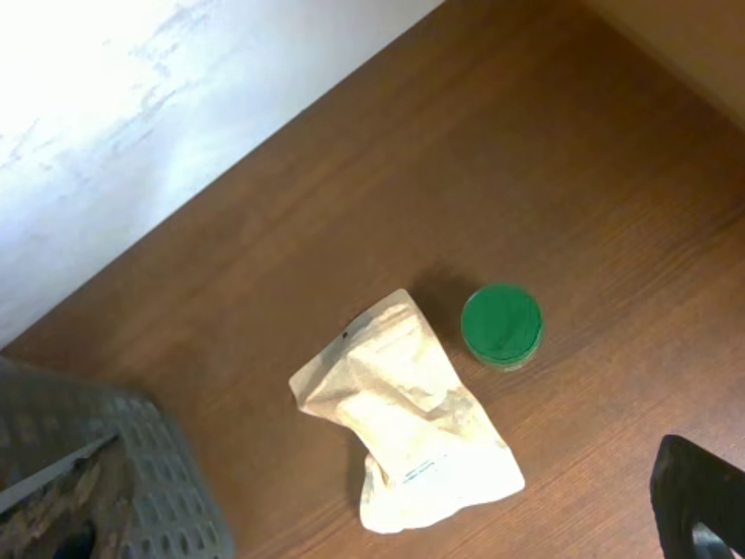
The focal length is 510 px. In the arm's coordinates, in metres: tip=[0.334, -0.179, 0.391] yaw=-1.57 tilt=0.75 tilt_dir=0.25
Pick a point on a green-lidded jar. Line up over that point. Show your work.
Green-lidded jar: pixel (502, 315)
Spot straight below the gripper: (491, 439)
Offset right in the picture ≈ 0.016 m
Offset up in the picture ≈ 0.098 m
Picture right, in the arm's axes = (cos(yaw), sin(yaw)) = (cos(-1.57), sin(-1.57)) = (0.001, -1.000)
Picture up, in the arm's axes = (-sin(yaw), cos(yaw)) = (1.000, 0.001)
Move = offset right × picture right + offset up × picture up = 0.016 × (0.001, -1.000) + 0.098 × (1.000, 0.001) = (0.098, -0.016) m
Target = tip + move = (0.334, -0.179) + (0.098, -0.016) = (0.432, -0.195) m
Length of the move = √(0.098² + (-0.016)²) = 0.099 m
Lined up before moving (within 0.02 m)? 0.099 ≥ 0.02, so no
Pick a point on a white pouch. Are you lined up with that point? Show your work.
White pouch: pixel (377, 382)
Spot straight below the gripper: (491, 439)
Offset right in the picture ≈ -0.101 m
Offset up in the picture ≈ 0.050 m
Picture right, in the arm's axes = (cos(yaw), sin(yaw)) = (cos(-1.57), sin(-1.57)) = (0.001, -1.000)
Picture up, in the arm's axes = (-sin(yaw), cos(yaw)) = (1.000, 0.001)
Move = offset right × picture right + offset up × picture up = -0.101 × (0.001, -1.000) + 0.050 × (1.000, 0.001) = (0.050, 0.101) m
Target = tip + move = (0.334, -0.179) + (0.050, 0.101) = (0.384, -0.078) m
Length of the move = √(0.050² + 0.101²) = 0.113 m
Lined up (within 0.02 m)? 0.113 ≥ 0.02, so no
